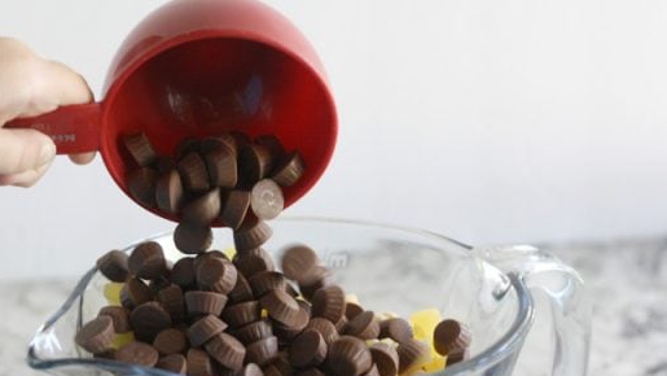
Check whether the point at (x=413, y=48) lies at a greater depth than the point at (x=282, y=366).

yes

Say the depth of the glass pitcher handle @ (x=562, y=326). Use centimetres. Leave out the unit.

79.1

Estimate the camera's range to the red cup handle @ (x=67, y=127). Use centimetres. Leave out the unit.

75.1

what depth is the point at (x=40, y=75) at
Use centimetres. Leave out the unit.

73.5

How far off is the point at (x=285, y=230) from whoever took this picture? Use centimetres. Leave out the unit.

83.7

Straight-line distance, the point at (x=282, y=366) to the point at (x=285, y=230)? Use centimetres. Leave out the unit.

10.5

